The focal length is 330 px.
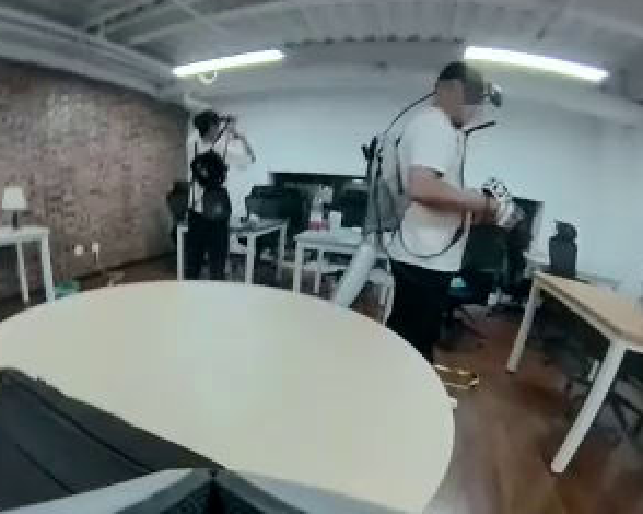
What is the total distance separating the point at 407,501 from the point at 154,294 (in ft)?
2.749

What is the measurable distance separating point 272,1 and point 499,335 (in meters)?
3.478

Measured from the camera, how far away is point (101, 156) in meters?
3.132

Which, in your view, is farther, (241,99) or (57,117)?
(241,99)

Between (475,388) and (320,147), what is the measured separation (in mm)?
3421

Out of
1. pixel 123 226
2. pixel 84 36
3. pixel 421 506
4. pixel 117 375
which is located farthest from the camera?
pixel 123 226

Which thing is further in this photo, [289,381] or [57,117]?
[57,117]

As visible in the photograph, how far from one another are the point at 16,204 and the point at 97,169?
49.69 inches

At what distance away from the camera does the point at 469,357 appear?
2.536 m

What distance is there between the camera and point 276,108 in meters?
4.412

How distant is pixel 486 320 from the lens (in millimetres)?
3446

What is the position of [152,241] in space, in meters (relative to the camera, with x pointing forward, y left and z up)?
(4.169, 2.313, 0.267)

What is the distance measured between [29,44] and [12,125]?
80.0cm

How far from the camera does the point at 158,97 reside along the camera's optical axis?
12.724 ft

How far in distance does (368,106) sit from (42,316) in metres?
4.308

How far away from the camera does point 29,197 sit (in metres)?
2.298

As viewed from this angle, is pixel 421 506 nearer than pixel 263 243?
Yes

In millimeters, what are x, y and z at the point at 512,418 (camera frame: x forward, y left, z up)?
(1812, -1191, -898)

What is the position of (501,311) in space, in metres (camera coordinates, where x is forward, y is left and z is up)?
(3.809, -2.113, -0.571)

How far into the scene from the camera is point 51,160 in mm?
2497

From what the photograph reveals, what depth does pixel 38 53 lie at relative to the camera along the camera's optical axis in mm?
2124

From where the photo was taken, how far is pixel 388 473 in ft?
1.253

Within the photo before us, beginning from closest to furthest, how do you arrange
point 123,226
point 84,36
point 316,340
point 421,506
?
point 421,506
point 316,340
point 84,36
point 123,226
